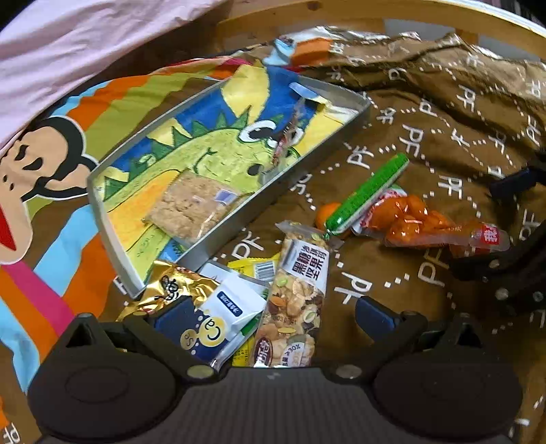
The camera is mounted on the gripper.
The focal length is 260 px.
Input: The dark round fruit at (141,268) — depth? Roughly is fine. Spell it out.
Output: not visible
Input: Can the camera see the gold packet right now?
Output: yes
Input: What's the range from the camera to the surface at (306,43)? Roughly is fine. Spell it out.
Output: thirty-six centimetres
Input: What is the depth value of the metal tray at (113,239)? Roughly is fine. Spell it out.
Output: twenty-five centimetres
